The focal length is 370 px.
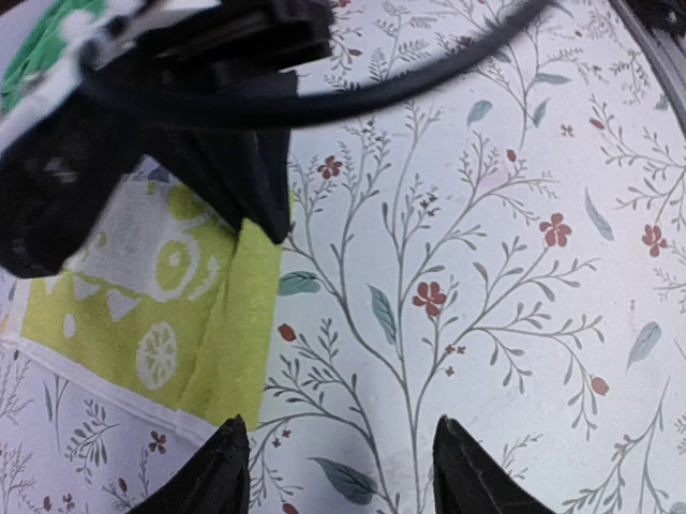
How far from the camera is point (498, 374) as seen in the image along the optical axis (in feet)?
0.462

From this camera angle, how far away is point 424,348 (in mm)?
151

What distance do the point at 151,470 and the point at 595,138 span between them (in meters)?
0.308

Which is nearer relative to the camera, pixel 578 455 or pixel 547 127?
pixel 578 455

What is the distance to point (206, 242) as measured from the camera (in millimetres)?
177

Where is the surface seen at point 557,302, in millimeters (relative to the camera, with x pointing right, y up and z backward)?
(100, -23, -147)

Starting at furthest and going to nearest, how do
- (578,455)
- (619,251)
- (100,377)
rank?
(100,377), (619,251), (578,455)

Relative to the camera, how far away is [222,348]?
0.147 metres

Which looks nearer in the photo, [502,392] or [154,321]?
[502,392]

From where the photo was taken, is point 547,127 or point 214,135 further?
point 547,127

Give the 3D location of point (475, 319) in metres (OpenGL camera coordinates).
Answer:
(0.059, -0.030, -0.152)

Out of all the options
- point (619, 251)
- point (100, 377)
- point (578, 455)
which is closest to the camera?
point (578, 455)

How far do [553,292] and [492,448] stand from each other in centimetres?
7.5

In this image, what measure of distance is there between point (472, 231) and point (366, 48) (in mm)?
155

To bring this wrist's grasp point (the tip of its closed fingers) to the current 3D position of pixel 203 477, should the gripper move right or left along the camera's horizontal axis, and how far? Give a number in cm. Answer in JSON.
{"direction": "left", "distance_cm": 2.9}

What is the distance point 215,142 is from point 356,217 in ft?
0.267

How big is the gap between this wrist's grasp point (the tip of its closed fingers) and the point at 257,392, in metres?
0.060

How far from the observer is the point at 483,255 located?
0.531ft

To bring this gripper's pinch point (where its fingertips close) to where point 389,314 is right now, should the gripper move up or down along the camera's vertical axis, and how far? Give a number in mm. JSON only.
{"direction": "up", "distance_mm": 24}

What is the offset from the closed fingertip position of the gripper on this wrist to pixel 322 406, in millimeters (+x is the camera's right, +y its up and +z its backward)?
(-8, -15, -56)

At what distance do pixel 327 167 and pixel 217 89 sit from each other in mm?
97

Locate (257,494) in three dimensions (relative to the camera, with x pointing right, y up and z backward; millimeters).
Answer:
(-37, -109, -137)

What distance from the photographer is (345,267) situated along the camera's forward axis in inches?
6.77

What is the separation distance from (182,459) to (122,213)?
14.4 cm

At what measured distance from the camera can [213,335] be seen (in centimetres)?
15.4

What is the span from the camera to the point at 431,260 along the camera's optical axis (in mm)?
166

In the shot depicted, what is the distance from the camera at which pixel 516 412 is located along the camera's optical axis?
13.3 centimetres
